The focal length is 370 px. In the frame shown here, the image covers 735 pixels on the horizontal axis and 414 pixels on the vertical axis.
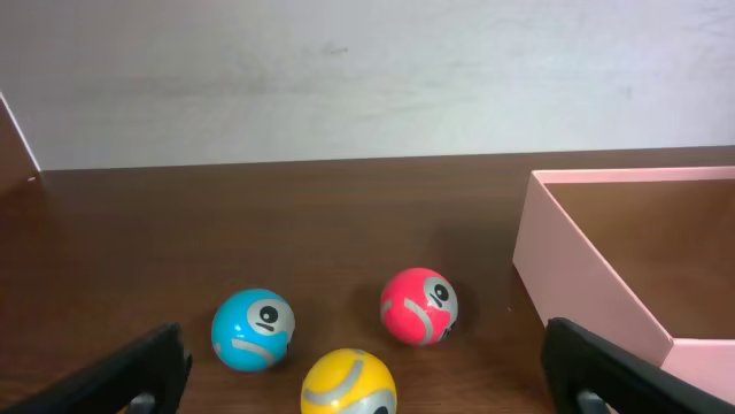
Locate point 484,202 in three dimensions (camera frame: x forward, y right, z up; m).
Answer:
(0.488, 0.151, 0.006)

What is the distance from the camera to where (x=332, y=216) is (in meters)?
0.473

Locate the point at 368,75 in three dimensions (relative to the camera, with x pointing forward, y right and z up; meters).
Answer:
(0.557, -0.001, 0.198)

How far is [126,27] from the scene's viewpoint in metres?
0.520

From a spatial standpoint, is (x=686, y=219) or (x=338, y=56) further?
(x=338, y=56)

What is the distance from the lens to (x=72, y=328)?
1.072ft

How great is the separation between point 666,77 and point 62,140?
96.1cm

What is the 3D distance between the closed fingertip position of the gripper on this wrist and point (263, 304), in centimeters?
18.5

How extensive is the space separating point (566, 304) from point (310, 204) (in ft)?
1.081

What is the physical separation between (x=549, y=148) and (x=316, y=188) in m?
0.392

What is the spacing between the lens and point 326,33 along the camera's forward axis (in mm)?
528

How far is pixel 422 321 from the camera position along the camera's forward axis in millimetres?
267

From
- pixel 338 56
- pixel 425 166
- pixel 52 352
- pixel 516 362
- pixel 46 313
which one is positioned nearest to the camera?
pixel 516 362

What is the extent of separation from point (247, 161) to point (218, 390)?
1.389 feet

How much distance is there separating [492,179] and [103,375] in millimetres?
532

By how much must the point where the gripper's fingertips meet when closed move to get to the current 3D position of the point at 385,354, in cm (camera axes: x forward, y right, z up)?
(19.8, 1.4, -8.2)

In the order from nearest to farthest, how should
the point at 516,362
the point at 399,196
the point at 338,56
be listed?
the point at 516,362 → the point at 399,196 → the point at 338,56

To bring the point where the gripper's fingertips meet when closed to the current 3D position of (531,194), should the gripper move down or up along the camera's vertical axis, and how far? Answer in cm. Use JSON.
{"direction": "up", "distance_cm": 4.5}

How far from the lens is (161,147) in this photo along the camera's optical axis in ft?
2.002

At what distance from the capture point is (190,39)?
52.9 centimetres

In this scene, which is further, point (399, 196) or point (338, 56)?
point (338, 56)

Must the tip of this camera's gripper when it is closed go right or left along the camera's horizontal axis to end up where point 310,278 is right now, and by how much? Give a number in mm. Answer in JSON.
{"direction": "left", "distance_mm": 57}

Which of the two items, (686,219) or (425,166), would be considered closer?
(686,219)

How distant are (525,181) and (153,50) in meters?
0.571

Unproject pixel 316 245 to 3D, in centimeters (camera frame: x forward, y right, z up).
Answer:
(42.0, -5.9, -4.2)

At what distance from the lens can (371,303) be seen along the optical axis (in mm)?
342

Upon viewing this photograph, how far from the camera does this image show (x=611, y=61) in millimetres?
551
